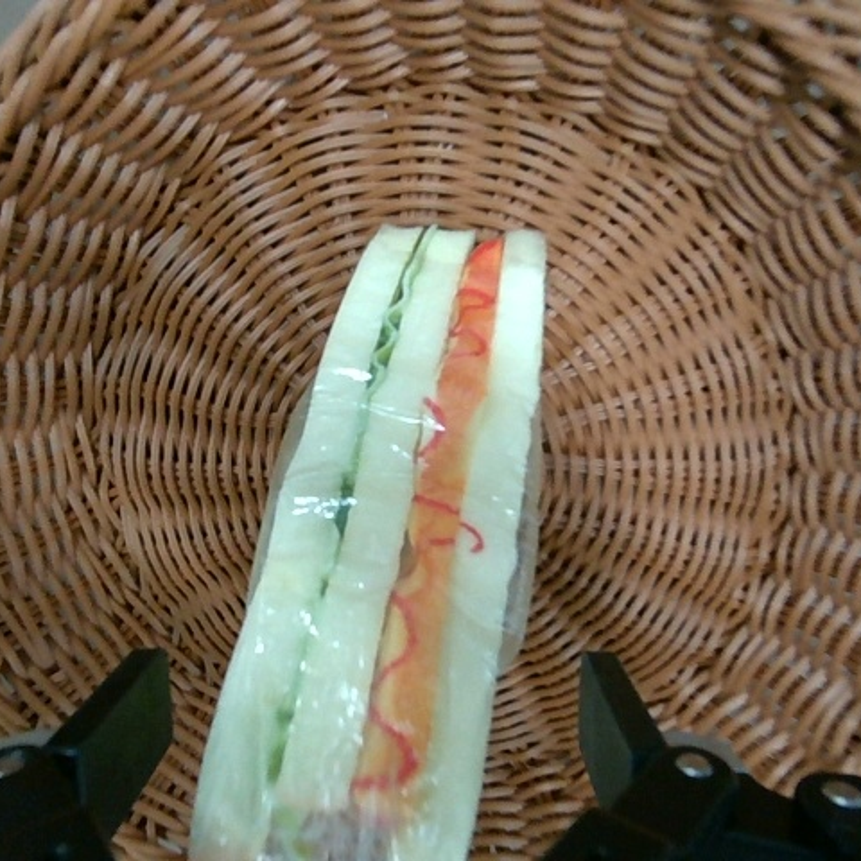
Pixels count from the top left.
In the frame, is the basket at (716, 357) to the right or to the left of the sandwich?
right
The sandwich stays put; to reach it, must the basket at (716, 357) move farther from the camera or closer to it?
closer
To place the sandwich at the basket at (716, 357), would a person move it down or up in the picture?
up
